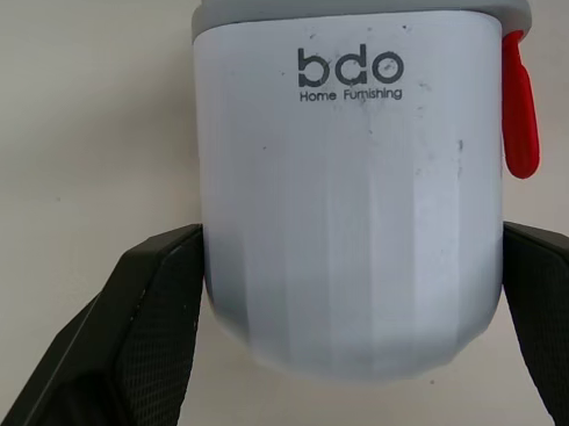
Estimate depth: pixel 215,283.
A. 14.9 centimeters B. 9.2 centimeters C. 24.4 centimeters D. 5.6 centimeters
Answer: B
Report the depth value at pixel 485,100.
A. 14.2 centimeters B. 8.3 centimeters C. 24.5 centimeters
Answer: B
depth of pixel 187,278
A. 13.5 centimeters B. 9.0 centimeters C. 20.2 centimeters
Answer: B
Camera distance of pixel 204,165?
A. 16.8 centimeters B. 9.2 centimeters C. 30.7 centimeters
Answer: B
i need the depth for pixel 515,141
A. 34.8 centimeters B. 9.9 centimeters C. 5.3 centimeters D. 18.6 centimeters
Answer: B
